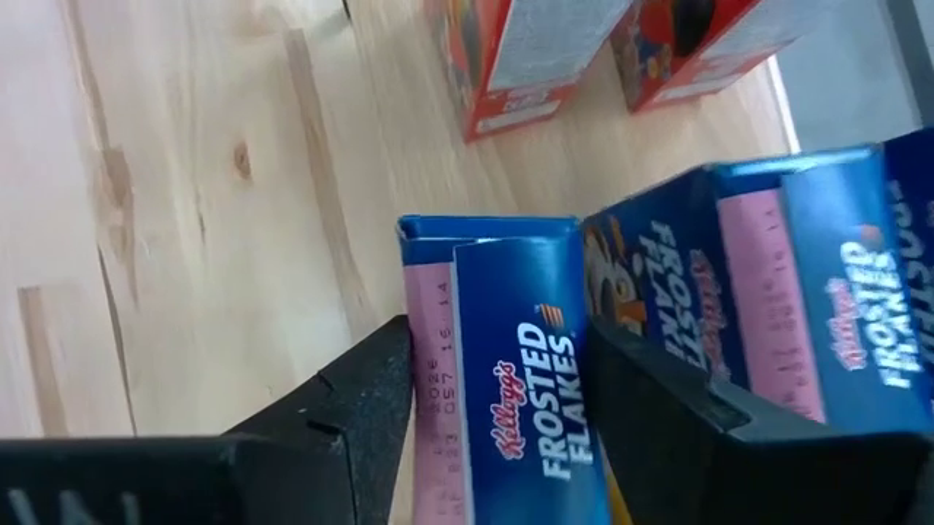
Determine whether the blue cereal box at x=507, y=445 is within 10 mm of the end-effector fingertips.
No

